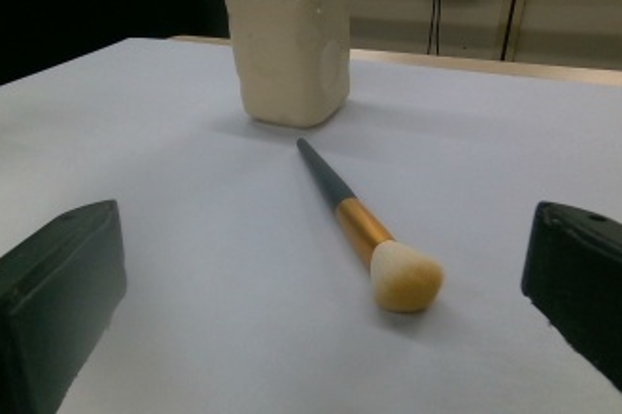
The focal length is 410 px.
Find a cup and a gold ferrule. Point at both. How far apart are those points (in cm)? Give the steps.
Cup: at (290, 21), depth ≈ 29.5 cm
Gold ferrule: at (367, 233), depth ≈ 21.3 cm
Offset in the image plane ≈ 14.8 cm
Depth offset = 29.5 - 21.3 = 8.2 cm
Distance = √(offset in the image plane² + depth offset²) = √(14.8² + 8.2²) = 16.9 cm
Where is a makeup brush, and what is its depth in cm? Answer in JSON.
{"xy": [407, 275], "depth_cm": 17.6}
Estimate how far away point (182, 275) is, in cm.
22.5
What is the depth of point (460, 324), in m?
0.182
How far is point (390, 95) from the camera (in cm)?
39.3
